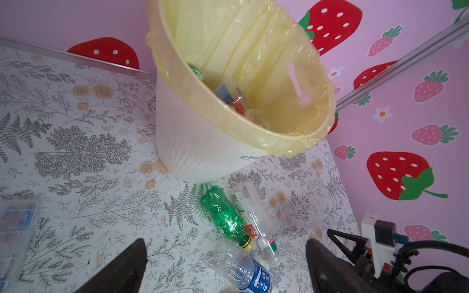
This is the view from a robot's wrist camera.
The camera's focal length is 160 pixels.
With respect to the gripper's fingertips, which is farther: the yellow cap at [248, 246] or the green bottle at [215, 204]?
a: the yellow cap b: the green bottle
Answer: a
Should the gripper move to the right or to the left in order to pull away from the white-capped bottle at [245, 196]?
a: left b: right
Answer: a
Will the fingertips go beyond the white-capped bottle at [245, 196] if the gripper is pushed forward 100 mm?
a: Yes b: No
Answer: b
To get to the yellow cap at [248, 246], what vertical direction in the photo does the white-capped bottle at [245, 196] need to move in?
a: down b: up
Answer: a
